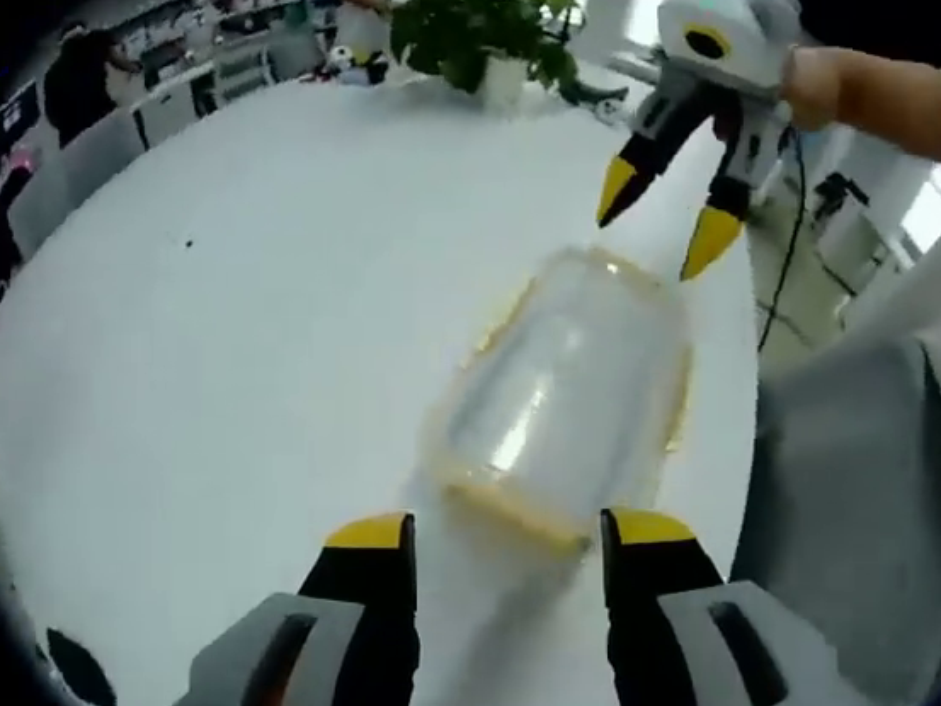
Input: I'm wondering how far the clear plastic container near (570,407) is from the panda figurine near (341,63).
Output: 100.5 centimeters or so.
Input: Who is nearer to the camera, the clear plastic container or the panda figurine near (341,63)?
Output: I'd say the clear plastic container.
